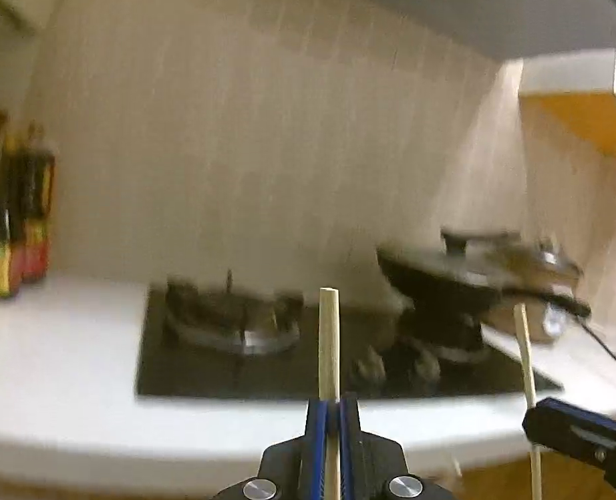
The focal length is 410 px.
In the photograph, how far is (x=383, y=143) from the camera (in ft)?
3.13

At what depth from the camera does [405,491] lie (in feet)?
0.23

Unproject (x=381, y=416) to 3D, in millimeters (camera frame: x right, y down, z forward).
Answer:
(86, 193, 447)

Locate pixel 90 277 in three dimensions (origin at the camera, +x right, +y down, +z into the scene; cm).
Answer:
(-44.6, 4.3, 75.8)

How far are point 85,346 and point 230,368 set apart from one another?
19.6 centimetres

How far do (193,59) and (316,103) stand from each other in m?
0.29

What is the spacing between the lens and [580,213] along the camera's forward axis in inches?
48.52

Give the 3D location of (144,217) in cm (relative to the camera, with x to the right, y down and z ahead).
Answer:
(-34.3, -7.6, 81.7)

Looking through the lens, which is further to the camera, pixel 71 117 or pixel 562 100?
pixel 562 100

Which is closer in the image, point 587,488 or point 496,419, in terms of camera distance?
point 496,419

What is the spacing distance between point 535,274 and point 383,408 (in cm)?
65.4

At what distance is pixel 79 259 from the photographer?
78.4 centimetres

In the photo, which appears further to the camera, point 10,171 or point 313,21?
point 313,21

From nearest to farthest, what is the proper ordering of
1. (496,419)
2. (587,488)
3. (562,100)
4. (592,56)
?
(496,419)
(587,488)
(592,56)
(562,100)

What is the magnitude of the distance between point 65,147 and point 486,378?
0.92 meters

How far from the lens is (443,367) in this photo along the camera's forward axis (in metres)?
0.63

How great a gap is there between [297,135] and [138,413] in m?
0.68

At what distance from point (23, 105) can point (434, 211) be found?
1007 mm

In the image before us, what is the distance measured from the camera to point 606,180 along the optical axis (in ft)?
3.95

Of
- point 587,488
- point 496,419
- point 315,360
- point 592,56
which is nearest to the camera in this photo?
point 496,419

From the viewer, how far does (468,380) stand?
59.8 cm

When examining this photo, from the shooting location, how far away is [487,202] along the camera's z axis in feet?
3.56

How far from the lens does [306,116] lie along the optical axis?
882 mm
